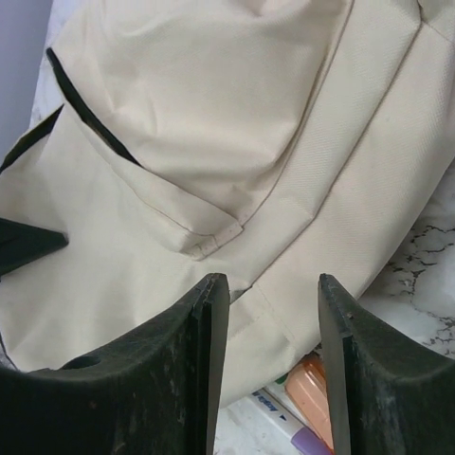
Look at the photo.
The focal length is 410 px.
Prompt: Is the gripper going to be short of the bag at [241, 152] even after moving 2 inches in the direction it points? Reply YES or NO.
Response: YES

Prompt: Please tell me the depth of the marker as seen from the camera. A rough figure will do. Say it as you would aloud.
Response: ten inches

Prompt: Relative to where the hand is now, is the bag left or right?
Response: left

